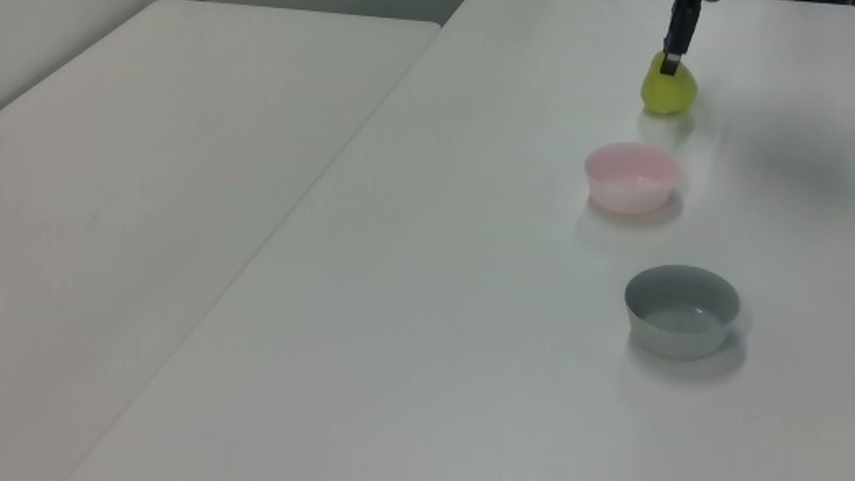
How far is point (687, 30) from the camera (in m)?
1.331
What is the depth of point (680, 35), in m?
1.334
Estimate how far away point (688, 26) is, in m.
1.326
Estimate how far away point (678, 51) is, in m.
1.346
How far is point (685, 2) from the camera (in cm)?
134.1
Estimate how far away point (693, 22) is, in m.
1.322
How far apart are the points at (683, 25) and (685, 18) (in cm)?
0.9
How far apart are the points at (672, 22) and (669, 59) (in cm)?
5.1
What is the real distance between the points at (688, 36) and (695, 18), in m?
0.025
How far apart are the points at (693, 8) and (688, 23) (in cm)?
3.1
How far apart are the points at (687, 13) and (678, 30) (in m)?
0.023
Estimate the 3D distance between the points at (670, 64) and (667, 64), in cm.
0.4
